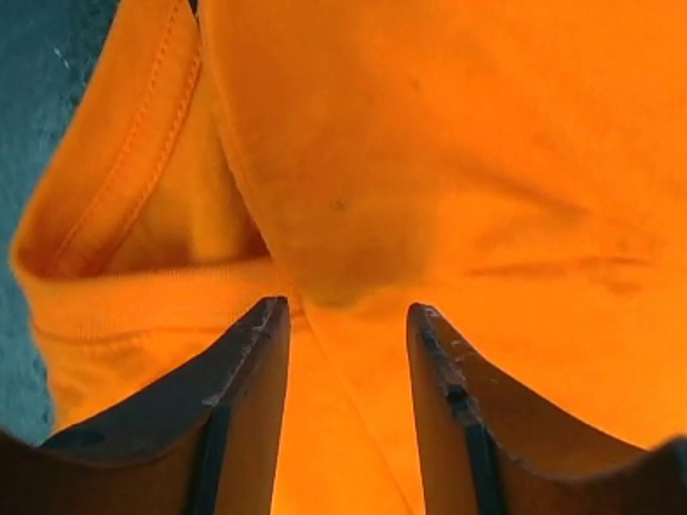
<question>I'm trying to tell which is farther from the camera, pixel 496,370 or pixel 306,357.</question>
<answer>Pixel 306,357.</answer>
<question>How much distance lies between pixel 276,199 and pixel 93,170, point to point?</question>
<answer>0.043 m.</answer>
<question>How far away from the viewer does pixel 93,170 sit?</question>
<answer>0.159 m.</answer>
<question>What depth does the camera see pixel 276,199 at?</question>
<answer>0.159 m.</answer>
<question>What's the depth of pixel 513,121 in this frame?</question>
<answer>0.162 m.</answer>
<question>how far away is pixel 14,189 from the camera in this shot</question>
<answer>0.165 m.</answer>
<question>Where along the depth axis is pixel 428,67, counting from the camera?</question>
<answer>0.155 m.</answer>
